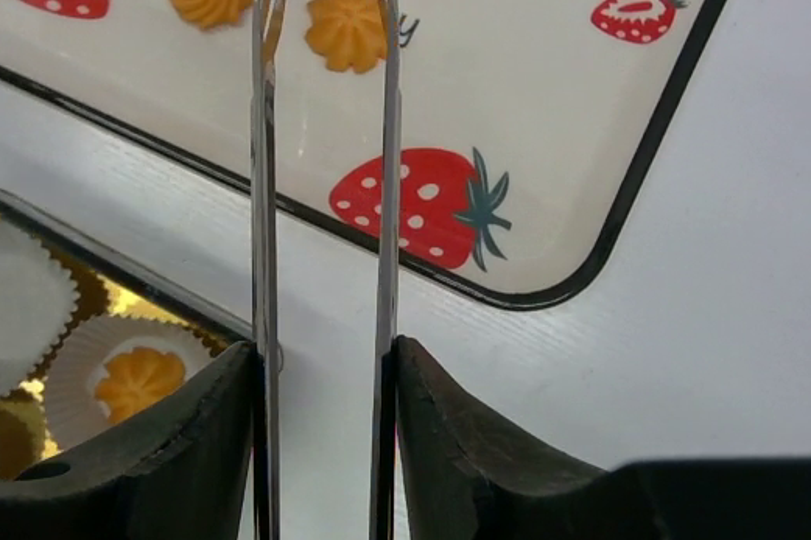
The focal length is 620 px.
Question: hey, is the gripper to the right of the white strawberry-print plate located at [559, 14] right now?
[1] Yes [2] No
Answer: [2] No

Question: In camera terms, the target is the tray located at [114, 285]: what left/right, up/down and forward/back move should the white strawberry-print plate located at [559, 14] make to get there?
[1] left: 20 cm, up: 13 cm, back: 2 cm [2] right: 20 cm, down: 13 cm, back: 2 cm [3] left: 20 cm, down: 13 cm, back: 2 cm [4] right: 20 cm, up: 13 cm, back: 2 cm
Answer: [3] left: 20 cm, down: 13 cm, back: 2 cm

